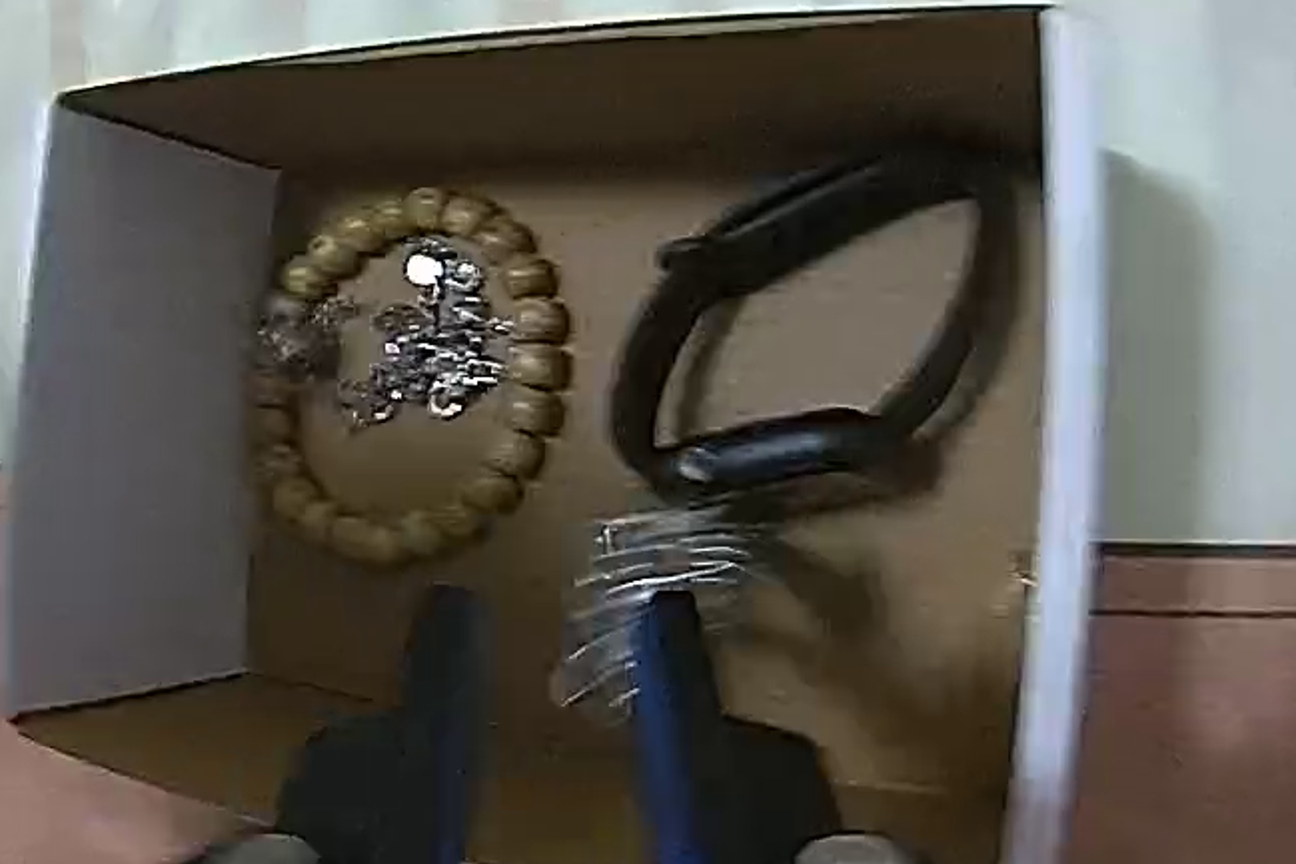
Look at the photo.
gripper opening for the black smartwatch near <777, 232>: 6.4 centimeters.
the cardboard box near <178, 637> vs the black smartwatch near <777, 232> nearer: The black smartwatch.
